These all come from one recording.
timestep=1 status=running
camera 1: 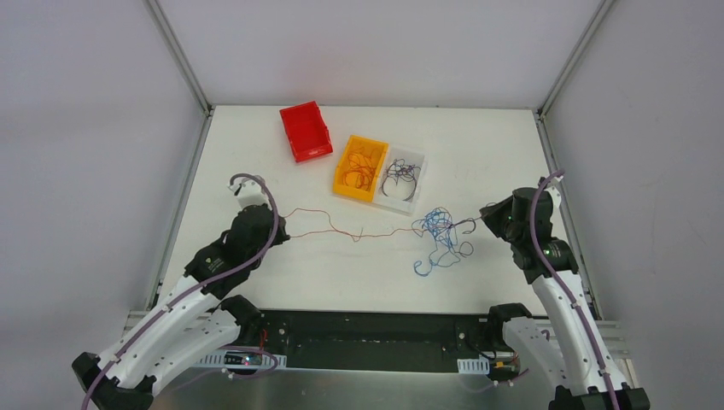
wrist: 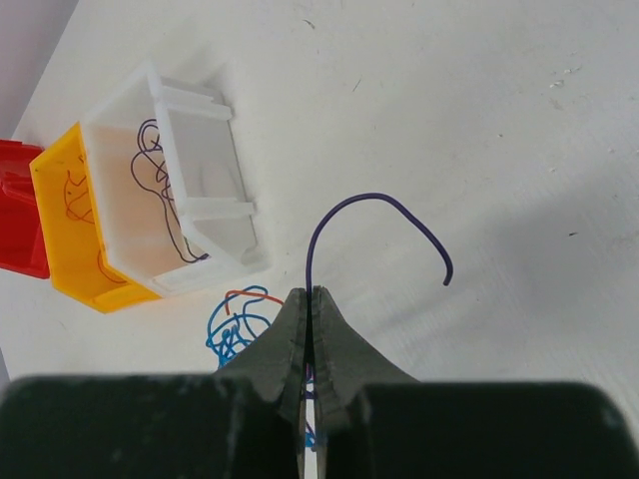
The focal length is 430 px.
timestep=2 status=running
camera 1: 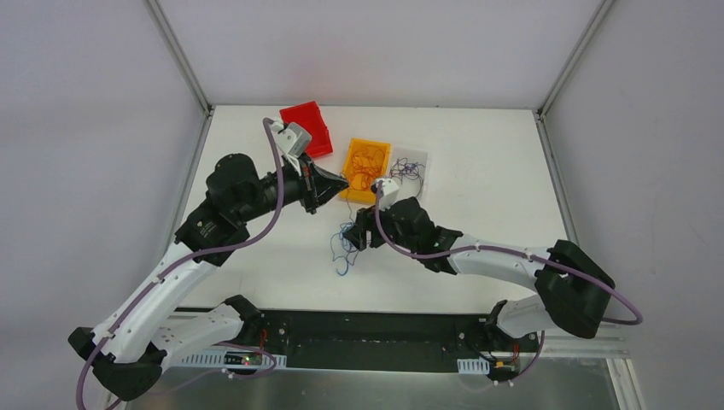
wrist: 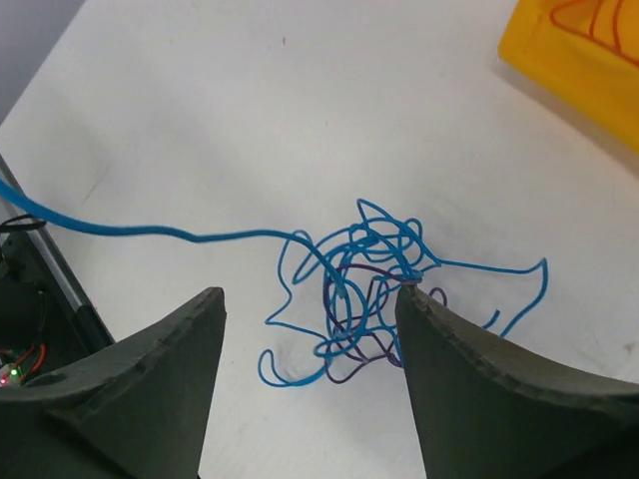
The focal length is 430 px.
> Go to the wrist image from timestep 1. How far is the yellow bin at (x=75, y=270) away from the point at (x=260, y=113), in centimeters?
27.7 cm.
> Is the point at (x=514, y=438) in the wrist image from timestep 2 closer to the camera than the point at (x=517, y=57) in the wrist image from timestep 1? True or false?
True.
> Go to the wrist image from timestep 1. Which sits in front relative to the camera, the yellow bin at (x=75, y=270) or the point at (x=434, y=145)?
The point at (x=434, y=145).
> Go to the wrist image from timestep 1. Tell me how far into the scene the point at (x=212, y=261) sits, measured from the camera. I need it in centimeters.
35.7 cm.
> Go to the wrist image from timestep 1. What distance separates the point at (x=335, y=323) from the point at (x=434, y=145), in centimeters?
21.4 cm.
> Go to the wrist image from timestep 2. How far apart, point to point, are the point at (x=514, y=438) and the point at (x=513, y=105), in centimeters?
23.4 cm.
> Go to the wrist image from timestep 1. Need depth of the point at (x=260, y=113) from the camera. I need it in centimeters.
37.6 cm.
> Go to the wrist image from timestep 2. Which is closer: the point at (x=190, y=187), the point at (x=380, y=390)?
The point at (x=380, y=390).
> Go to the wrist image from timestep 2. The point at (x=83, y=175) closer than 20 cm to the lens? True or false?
False.
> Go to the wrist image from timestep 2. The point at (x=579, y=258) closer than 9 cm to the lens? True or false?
False.
